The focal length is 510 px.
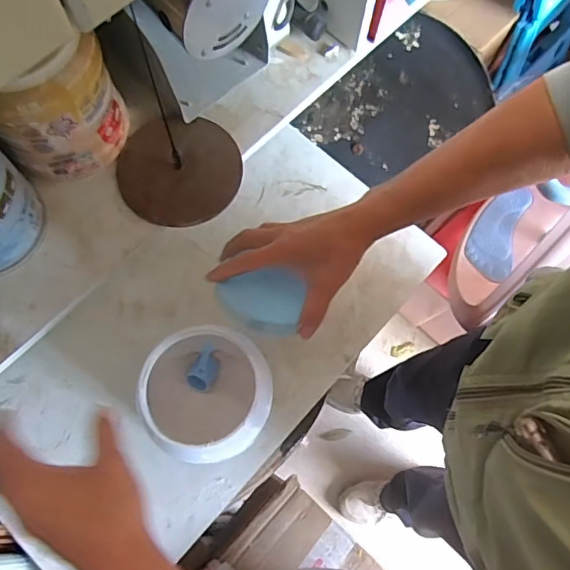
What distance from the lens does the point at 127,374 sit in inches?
25.79

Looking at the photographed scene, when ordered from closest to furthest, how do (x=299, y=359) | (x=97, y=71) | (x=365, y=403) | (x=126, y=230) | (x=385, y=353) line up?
(x=97, y=71), (x=126, y=230), (x=299, y=359), (x=365, y=403), (x=385, y=353)

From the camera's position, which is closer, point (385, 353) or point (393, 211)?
point (393, 211)

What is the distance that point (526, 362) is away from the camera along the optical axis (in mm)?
342

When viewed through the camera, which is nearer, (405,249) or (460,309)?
(405,249)

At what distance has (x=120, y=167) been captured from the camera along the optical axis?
1.981 ft

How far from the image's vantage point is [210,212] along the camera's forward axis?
58.8 centimetres

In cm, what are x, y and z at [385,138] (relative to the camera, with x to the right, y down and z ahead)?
(17.3, -25.3, 87.3)

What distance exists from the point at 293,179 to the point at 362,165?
17.6 cm

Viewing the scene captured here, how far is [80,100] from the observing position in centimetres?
50.3

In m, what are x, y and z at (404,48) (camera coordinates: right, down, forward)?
(0.211, -0.416, 0.890)

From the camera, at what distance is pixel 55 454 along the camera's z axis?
0.605m

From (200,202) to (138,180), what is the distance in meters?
0.083

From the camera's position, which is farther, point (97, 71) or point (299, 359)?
point (299, 359)

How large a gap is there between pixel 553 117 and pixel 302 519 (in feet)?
1.848

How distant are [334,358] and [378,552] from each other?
2.582ft

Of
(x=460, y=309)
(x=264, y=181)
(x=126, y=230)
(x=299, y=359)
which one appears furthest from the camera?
(x=460, y=309)

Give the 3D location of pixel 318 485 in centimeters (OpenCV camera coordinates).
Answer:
(8.7, 51.5, 130.1)

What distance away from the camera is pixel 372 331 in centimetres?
67.1

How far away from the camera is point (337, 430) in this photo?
1336 mm

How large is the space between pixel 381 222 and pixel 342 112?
48.4 cm

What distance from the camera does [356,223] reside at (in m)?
0.461

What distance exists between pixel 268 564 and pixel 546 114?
0.613 m
